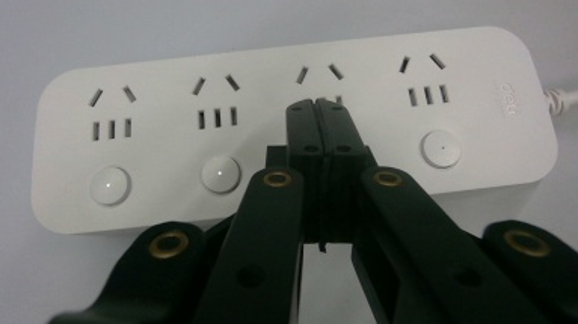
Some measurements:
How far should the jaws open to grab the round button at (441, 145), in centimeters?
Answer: 1.4
